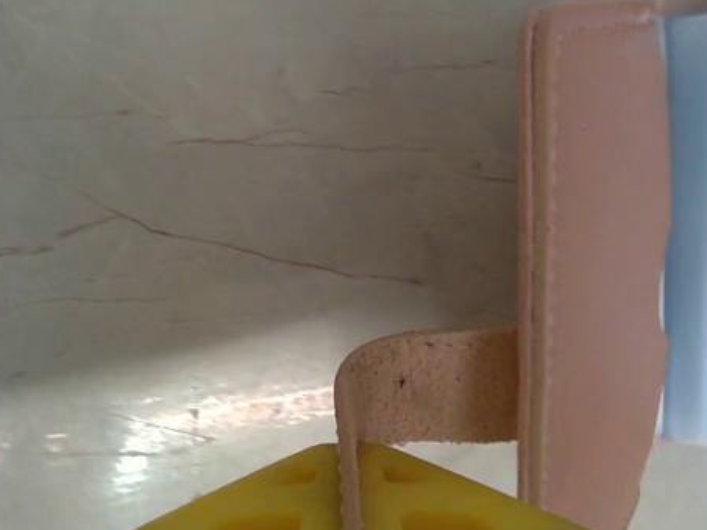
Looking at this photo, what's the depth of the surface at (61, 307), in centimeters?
10.6
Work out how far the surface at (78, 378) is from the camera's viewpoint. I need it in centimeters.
11.0
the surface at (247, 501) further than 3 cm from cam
yep
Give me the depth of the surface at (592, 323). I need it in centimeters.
12.1
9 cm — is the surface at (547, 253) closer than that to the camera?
nope
